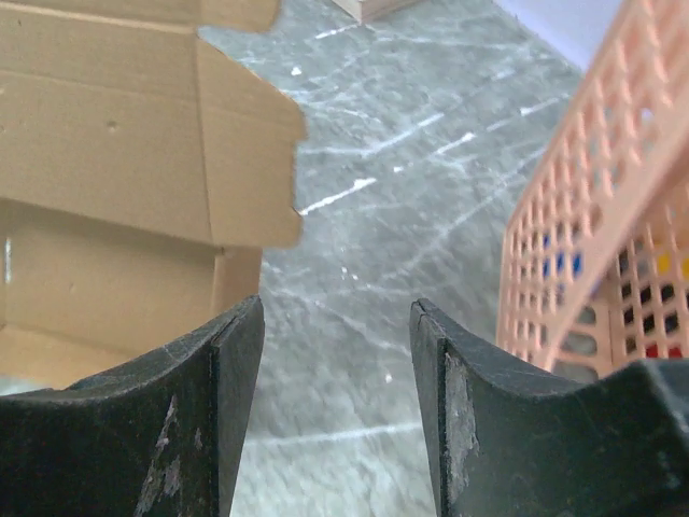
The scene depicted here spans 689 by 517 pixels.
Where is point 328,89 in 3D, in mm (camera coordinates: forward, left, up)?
(457, 26, 179)

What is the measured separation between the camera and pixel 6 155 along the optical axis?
0.652 feet

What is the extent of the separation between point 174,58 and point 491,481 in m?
0.16

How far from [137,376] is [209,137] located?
0.11 m

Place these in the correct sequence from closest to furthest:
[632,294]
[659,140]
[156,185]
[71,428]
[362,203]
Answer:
[71,428] → [659,140] → [156,185] → [632,294] → [362,203]

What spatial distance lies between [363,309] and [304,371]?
0.06 m

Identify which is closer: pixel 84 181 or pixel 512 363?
pixel 512 363

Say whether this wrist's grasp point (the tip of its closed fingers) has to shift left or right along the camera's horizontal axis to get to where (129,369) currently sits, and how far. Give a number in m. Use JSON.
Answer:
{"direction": "left", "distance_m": 0.044}

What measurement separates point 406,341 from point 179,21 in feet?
0.80

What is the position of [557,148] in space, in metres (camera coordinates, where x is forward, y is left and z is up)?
(0.261, -0.127, 0.067)

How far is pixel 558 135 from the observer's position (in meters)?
0.26

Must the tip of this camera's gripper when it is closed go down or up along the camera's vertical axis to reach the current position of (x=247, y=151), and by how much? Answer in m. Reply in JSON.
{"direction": "up", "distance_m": 0.056}

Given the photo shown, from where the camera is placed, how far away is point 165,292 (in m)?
0.25

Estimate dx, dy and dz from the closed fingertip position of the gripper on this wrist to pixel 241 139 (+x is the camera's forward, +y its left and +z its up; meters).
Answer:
(0.008, 0.038, 0.060)

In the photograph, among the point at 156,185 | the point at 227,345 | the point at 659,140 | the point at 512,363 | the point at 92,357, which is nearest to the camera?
the point at 512,363

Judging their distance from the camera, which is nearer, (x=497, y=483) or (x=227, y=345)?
(x=497, y=483)

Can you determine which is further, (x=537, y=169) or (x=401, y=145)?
(x=401, y=145)

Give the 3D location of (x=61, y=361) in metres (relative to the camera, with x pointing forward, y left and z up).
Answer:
(0.271, 0.188, -0.069)

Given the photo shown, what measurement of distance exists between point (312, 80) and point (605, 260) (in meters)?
0.39

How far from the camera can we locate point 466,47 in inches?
19.27

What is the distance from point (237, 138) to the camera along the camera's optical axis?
0.16 m

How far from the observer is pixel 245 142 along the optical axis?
157 millimetres

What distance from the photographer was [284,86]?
0.46 meters

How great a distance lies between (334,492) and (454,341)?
21.4cm

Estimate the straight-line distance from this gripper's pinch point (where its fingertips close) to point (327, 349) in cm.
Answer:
17.3

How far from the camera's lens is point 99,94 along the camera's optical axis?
0.17 metres

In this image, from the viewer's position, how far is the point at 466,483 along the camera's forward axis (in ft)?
0.25
